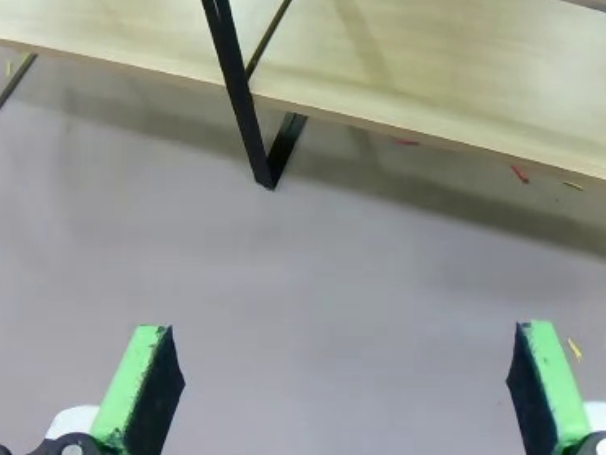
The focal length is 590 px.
### How much distance separates the camera from pixel (595, 338) (centimeters)? Digits only.
52.2

### Quick one: pixel (592, 418) or pixel (300, 437), which is farther out from the camera?
pixel (300, 437)

### Please determine whether pixel (437, 28) is closer to the camera than pixel (518, 243). Yes or no?
yes

### How far is it from pixel (592, 418) over to pixel (518, 243) (centimeters)? Digits only.
50.4

### From where this photo was taken, how far away is pixel (292, 271) (centimeters)? Digits only.
58.4

### What depth would a depth sensor at the camera report for pixel (377, 393) (centimeters)? Digits only.
52.5

